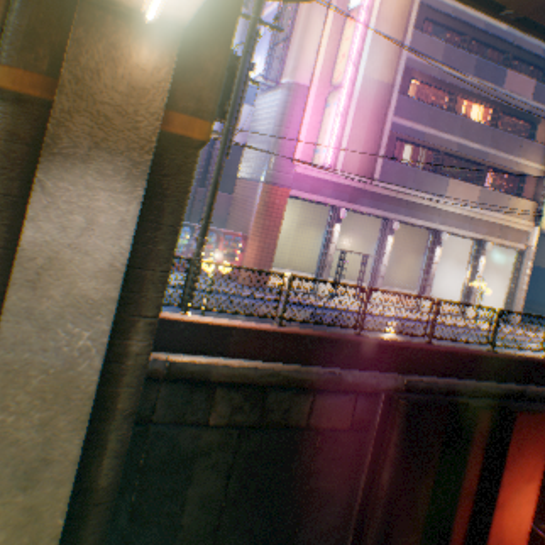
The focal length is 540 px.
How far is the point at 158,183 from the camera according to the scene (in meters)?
9.33

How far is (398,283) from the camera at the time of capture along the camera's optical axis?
34.8m

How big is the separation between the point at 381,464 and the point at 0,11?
12524 mm

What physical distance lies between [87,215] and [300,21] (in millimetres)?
17748

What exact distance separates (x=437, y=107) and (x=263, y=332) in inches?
668

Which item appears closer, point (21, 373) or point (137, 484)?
point (21, 373)

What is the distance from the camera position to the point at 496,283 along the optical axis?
29.9 meters

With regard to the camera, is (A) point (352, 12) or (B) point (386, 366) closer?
(B) point (386, 366)

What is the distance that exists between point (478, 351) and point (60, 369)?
1120 centimetres

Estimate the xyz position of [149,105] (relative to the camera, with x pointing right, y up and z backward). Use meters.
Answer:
(-1.89, 2.68, -8.66)

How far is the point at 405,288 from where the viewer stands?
35.1m

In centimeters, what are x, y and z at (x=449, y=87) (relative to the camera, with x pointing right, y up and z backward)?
(919, 965, -2609)

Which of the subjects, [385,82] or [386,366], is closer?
[386,366]

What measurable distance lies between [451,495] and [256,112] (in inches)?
757

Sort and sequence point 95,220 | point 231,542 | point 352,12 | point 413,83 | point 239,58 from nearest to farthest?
point 95,220, point 239,58, point 231,542, point 352,12, point 413,83

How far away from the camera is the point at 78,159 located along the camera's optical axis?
28.1 ft

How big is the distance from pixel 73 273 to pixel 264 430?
21.5 ft

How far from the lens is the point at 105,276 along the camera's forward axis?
905cm

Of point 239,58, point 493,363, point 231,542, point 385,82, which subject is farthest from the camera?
point 385,82

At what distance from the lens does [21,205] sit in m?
8.84

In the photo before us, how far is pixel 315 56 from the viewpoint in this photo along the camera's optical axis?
2260cm

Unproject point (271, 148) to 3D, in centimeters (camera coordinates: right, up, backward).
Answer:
(5, 555, -2351)

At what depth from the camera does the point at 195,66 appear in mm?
9016
